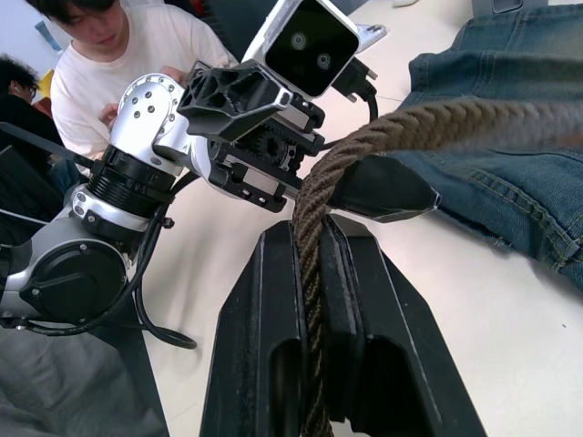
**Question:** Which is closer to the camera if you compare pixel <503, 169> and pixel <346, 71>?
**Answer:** pixel <346, 71>

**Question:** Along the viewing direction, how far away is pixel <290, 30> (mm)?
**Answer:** 170

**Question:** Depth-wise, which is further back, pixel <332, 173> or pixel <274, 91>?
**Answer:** pixel <274, 91>

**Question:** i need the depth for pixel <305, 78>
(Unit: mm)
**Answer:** 188

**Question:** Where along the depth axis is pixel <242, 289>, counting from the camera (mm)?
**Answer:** 67

